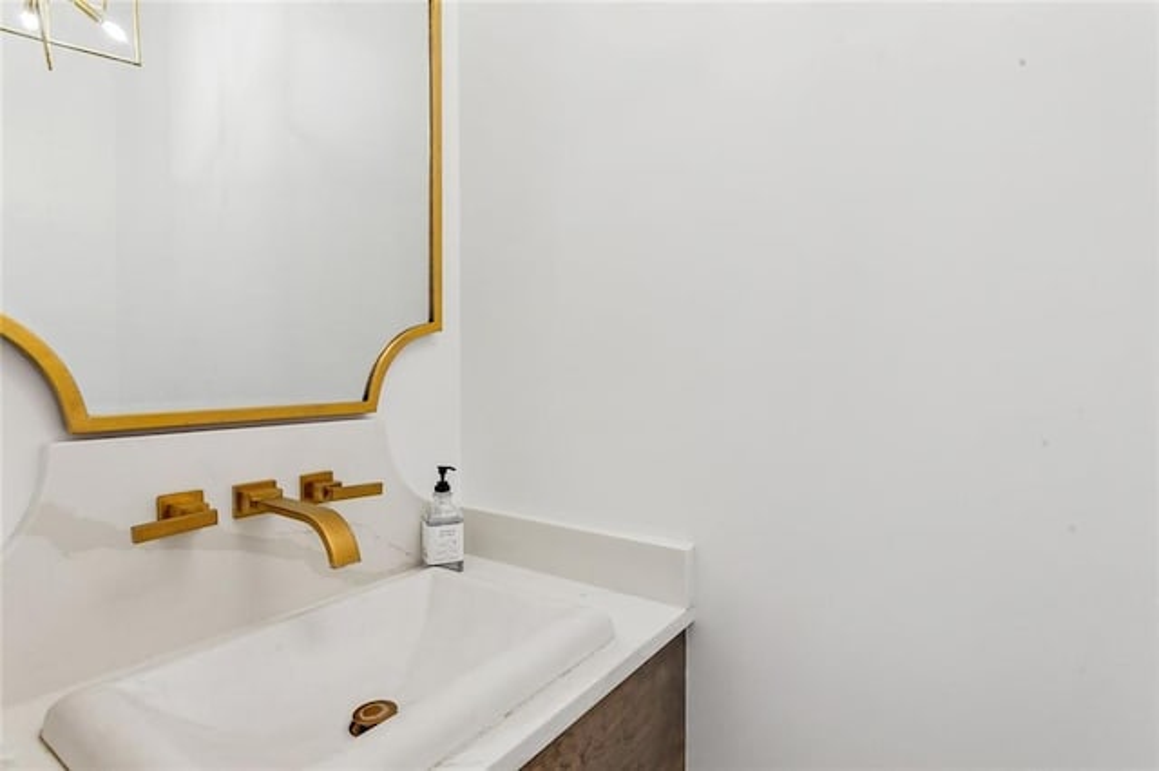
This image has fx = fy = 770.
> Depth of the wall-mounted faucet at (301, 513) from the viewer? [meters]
Estimated at 0.967 m.
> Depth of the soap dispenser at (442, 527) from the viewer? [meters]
Estimated at 1.270 m.
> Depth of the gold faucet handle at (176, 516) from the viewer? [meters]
Estimated at 0.973 m.
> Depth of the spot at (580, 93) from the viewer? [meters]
Estimated at 1.255 m.
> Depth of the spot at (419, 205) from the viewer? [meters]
Estimated at 1.331 m.
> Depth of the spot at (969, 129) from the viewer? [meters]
Estimated at 0.954 m.
